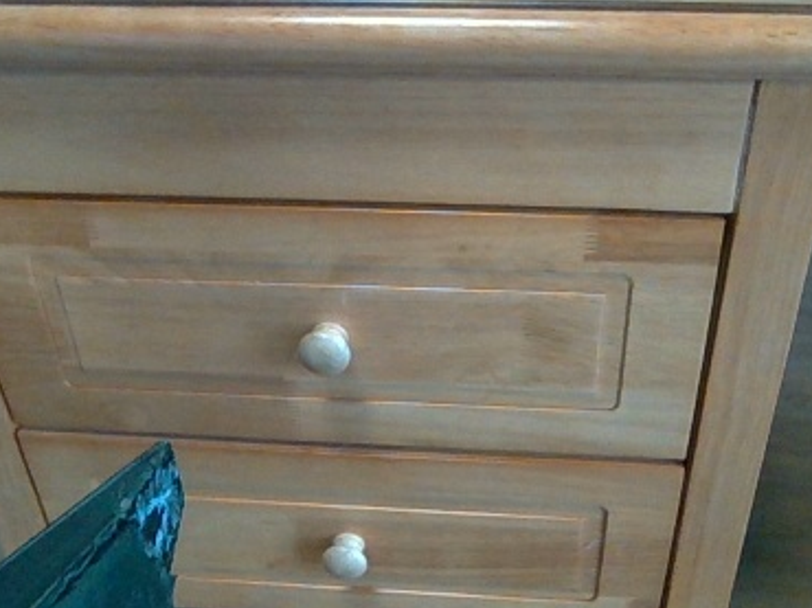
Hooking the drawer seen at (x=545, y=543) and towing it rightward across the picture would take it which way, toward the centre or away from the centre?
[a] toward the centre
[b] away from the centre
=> b
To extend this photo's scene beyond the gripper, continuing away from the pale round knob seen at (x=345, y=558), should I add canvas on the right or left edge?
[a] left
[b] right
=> b
